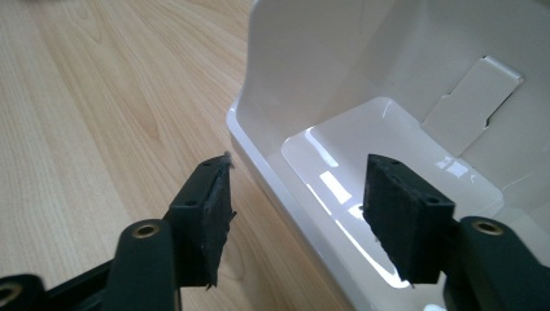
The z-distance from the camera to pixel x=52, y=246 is 0.161 meters.
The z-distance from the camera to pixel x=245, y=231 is 0.175 meters.
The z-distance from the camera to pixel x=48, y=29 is 0.284 meters.
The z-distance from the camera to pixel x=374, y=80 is 0.231 meters.
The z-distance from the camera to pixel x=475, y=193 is 0.195 meters.
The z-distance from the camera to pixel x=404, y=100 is 0.235 meters.
